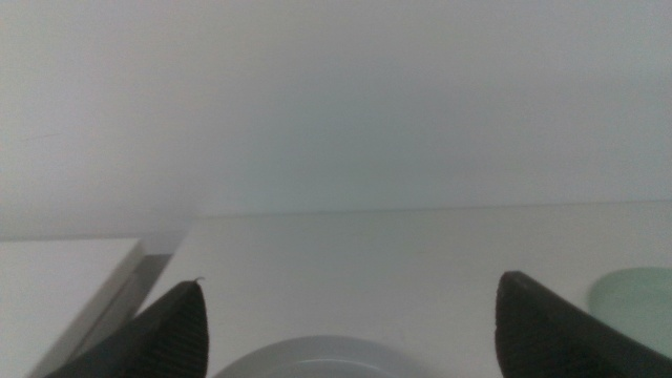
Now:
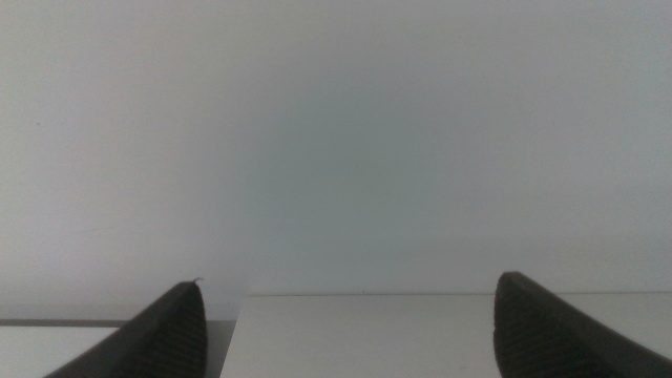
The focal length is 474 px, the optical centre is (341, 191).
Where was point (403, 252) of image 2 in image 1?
[350, 156]
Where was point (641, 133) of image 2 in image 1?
[566, 21]
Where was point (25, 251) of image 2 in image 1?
out of view
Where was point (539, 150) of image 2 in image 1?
[475, 37]
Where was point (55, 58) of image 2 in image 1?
out of view
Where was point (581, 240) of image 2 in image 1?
[522, 141]
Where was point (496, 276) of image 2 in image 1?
[443, 186]
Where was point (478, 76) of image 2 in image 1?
out of view
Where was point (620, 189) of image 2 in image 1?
[553, 81]
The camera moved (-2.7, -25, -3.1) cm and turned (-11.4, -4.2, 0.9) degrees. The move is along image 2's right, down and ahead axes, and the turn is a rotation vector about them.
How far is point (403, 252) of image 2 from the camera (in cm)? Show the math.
In image 1: (350, 156)
Lens distortion: small
Corrected for the turn = (350, 156) rotated by (11.4, 4.2, -0.9) degrees = (385, 58)
Parallax in y = 58 - 252 = -194 px
Pixels from centre = 58 - 191 = -133 px
Depth = (focal length · move down - pixels from centre · move ahead) / parallax = (474 · (-25) - (-133) · (-3.1)) / (-194) = (-11850 - 412.3) / (-194) = -12262.3 / (-194) = 63.2 cm
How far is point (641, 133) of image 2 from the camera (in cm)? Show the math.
In image 1: (566, 21)
Lens distortion: small
Corrected for the turn = (566, 21) rotated by (11.4, 4.2, -0.9) degrees = (633, -110)
Parallax in y = -110 - 133 = -243 px
Pixels from centre = -110 - 191 = -301 px
Depth = (focal length · move down - pixels from centre · move ahead) / parallax = (474 · (-25) - (-301) · (-3.1)) / (-243) = (-11850 - 933.1) / (-243) = -12783.1 / (-243) = 52.6 cm
